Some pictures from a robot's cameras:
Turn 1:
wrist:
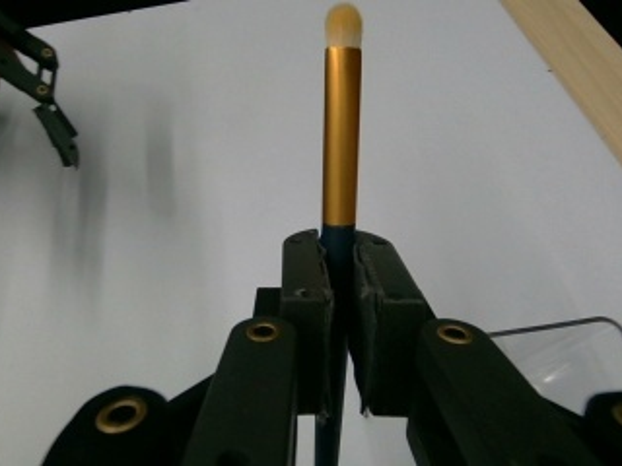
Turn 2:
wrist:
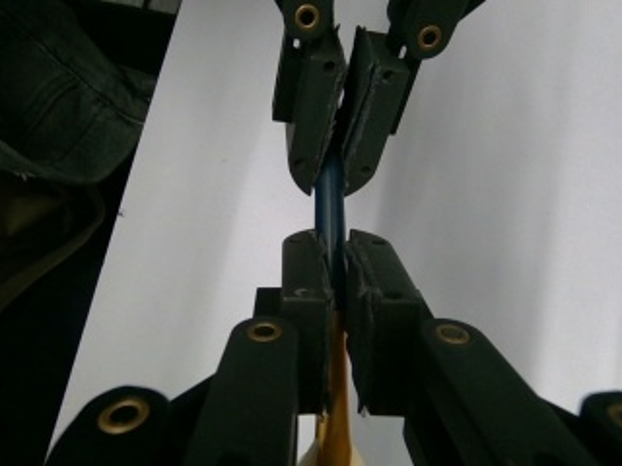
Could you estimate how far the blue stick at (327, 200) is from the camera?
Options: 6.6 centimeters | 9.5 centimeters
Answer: 9.5 centimeters
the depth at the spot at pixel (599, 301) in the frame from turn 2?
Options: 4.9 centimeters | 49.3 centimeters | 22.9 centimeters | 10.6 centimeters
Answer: 22.9 centimeters
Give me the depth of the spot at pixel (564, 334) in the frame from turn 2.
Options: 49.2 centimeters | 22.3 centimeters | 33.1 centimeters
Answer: 22.3 centimeters
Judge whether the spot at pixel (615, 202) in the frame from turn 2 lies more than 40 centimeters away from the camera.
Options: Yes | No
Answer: No
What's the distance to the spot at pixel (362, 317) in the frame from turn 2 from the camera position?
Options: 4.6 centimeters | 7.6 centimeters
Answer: 7.6 centimeters
